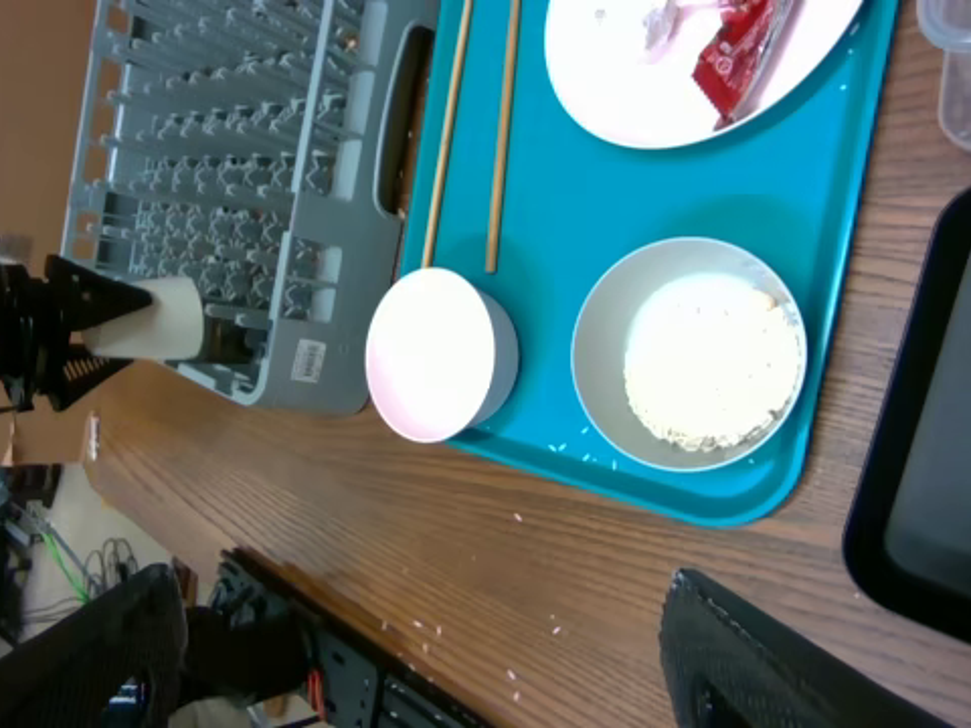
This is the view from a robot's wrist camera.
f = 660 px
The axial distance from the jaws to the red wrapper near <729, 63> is 308 mm.
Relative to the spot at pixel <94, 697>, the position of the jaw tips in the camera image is higher.
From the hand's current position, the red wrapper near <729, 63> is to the right.
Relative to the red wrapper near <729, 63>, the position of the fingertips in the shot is lower.
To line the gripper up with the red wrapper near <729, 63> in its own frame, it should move 162 mm right and 71 mm up.
